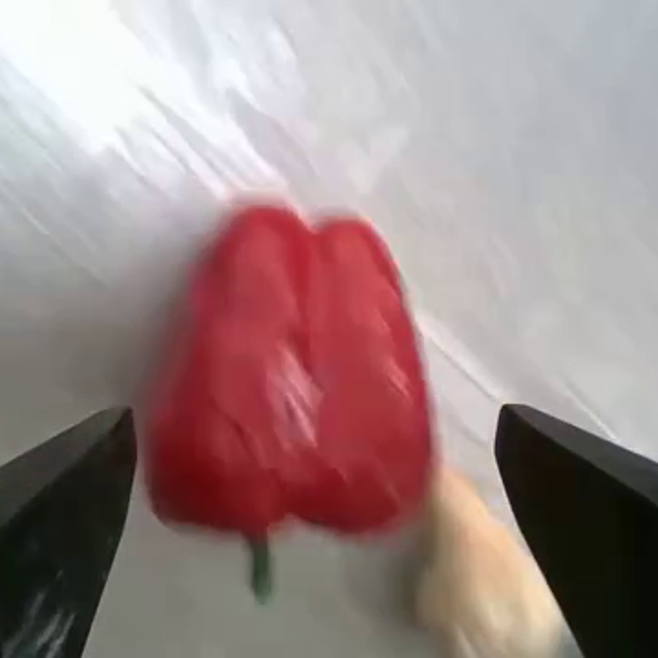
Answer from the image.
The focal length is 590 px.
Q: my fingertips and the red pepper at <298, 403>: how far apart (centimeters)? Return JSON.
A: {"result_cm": 1.2}
